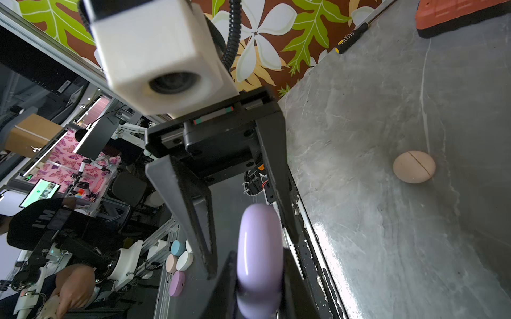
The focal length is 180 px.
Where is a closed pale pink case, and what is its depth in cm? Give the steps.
Position in the image: (414, 167)
Opposite edges: (414, 150), (414, 183)
Size in the image = 183 - 150 = 33 px
Physical size: about 4.9 cm
Depth = focal length * physical size / size in the image = 180 * 4.9 / 33 = 26.7 cm
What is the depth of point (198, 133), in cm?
13.0
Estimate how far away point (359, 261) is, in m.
0.284
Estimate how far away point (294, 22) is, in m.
0.563
